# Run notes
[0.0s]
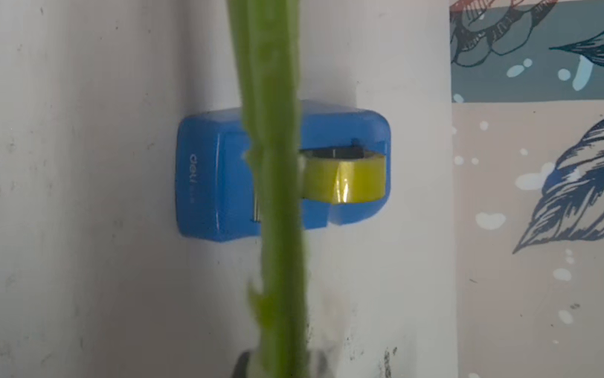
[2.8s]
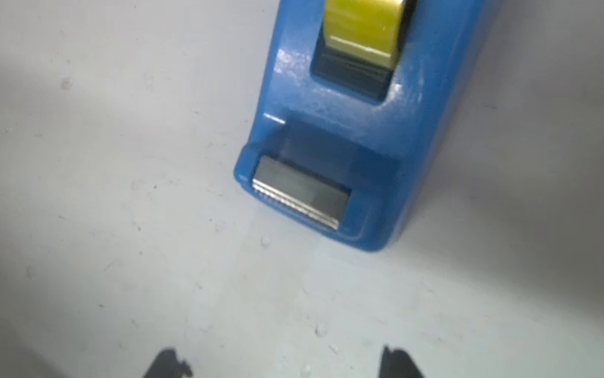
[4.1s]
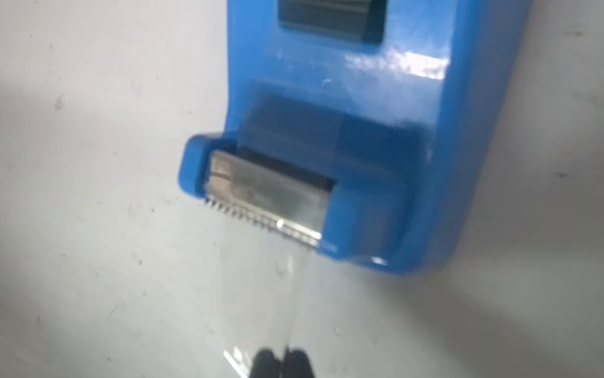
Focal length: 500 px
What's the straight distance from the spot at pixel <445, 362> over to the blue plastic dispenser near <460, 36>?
About 69 mm, straight-line.

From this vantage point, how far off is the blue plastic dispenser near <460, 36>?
80 mm, roughly.

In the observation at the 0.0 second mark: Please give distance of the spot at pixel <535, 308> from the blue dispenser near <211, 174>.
Looks like 434 mm.

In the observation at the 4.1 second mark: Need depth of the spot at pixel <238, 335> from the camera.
It's roughly 142 mm from the lens.

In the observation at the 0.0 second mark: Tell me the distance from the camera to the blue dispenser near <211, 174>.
Depth: 213 mm.

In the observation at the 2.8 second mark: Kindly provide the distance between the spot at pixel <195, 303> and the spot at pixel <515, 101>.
Just about 125 mm.

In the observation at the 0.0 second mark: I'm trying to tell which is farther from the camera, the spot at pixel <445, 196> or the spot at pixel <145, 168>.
The spot at pixel <445, 196> is farther.

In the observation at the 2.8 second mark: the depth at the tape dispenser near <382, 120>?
It's about 136 mm away.

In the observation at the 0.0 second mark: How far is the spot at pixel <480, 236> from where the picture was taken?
545 mm from the camera.

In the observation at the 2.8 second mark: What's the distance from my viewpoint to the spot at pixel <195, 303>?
Depth: 184 mm.

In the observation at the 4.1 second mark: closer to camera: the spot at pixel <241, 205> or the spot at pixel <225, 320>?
The closer one is the spot at pixel <241, 205>.

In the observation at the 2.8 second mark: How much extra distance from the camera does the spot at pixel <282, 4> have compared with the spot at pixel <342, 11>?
by 22 mm

